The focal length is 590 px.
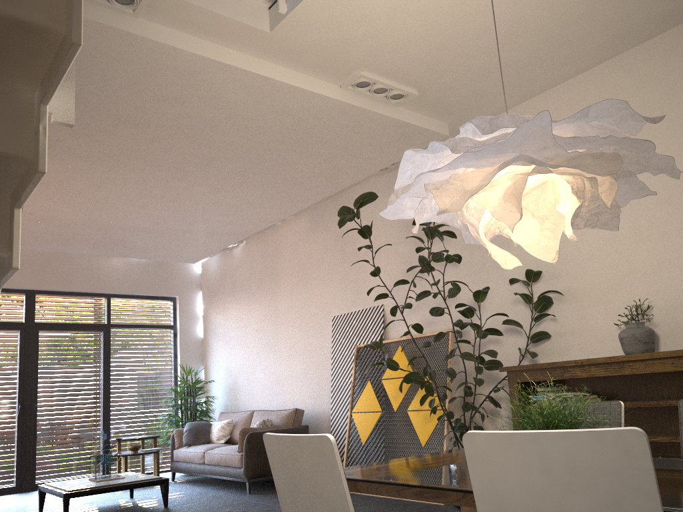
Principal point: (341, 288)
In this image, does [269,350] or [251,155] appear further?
[269,350]

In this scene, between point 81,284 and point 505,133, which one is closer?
point 505,133

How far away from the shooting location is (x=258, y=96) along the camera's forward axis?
471 centimetres

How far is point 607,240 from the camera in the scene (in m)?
4.70

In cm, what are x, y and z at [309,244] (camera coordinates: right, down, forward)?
(-44, -59, 795)

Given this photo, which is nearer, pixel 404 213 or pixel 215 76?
pixel 404 213

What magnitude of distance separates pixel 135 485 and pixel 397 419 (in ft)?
9.13

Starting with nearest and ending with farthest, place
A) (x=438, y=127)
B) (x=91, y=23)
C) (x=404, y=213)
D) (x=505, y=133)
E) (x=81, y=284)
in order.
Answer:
1. (x=505, y=133)
2. (x=404, y=213)
3. (x=91, y=23)
4. (x=438, y=127)
5. (x=81, y=284)

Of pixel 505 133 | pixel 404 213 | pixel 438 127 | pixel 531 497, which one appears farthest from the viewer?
pixel 438 127

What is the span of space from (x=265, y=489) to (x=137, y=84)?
4.72 metres

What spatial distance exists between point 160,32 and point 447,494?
137 inches

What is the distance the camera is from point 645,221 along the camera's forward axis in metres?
4.47

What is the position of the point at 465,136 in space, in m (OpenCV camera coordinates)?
(0.45, -0.55, 2.14)

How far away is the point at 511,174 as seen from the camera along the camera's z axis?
2078 millimetres

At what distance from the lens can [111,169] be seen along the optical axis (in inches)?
233

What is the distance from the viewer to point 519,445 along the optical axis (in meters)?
1.40

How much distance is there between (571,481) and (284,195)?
19.7 feet

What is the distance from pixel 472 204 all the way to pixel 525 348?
10.3 ft

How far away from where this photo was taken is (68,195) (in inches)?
258

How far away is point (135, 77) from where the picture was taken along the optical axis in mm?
4326

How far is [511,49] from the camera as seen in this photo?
14.8ft

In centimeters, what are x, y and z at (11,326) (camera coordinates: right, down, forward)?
(-481, 55, 860)

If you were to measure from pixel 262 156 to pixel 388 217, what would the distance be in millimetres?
3757
